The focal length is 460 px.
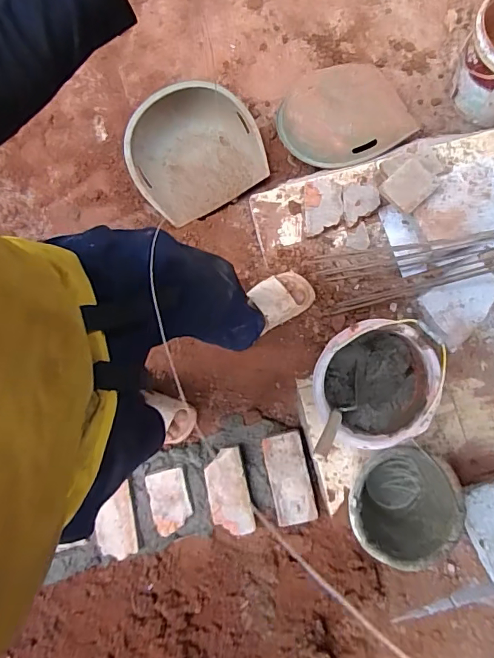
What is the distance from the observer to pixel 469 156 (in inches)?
50.41

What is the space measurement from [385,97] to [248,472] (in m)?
1.194

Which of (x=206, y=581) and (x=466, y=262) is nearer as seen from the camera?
(x=466, y=262)

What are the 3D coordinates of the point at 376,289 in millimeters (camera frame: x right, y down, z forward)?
(360, -115, 1258)

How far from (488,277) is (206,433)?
894 millimetres

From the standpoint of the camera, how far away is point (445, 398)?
4.220 feet

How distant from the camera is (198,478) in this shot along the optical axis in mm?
1394

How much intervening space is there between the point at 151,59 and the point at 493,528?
5.701 feet

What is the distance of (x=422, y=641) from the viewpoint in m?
1.180

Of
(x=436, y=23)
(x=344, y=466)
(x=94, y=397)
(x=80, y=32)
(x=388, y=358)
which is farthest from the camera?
(x=436, y=23)

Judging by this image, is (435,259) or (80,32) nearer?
(80,32)

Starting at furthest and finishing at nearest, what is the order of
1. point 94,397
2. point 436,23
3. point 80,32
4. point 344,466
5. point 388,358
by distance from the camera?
point 436,23, point 344,466, point 388,358, point 94,397, point 80,32

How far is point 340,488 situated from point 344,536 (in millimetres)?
112

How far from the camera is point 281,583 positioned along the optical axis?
129.5 cm

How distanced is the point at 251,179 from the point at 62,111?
0.749 meters

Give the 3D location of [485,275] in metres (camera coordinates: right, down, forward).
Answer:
(0.621, -0.143, 1.160)

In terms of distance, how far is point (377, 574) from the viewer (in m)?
1.249

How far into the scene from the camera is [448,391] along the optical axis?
128.2cm

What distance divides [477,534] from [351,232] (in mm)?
796

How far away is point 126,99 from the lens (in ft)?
5.124

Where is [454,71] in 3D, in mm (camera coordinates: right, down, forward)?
(727, -897, 1435)

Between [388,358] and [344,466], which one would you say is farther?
[344,466]

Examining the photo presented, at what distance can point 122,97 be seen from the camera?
156.1cm
